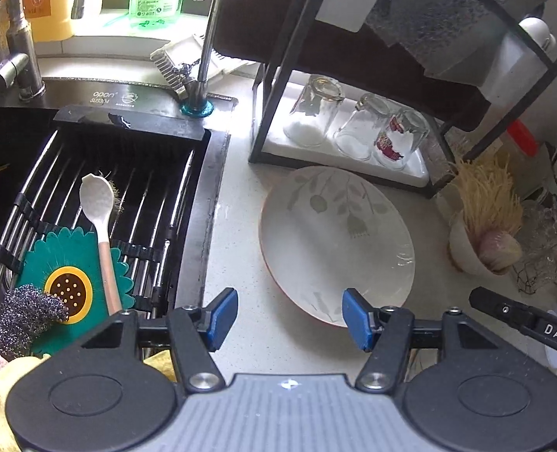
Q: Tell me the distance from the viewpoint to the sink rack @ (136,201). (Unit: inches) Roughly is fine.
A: About 15 in.
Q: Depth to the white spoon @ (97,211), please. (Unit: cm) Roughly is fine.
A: Looks like 32 cm.
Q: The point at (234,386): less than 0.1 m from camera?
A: Yes
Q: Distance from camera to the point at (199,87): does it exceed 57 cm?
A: No
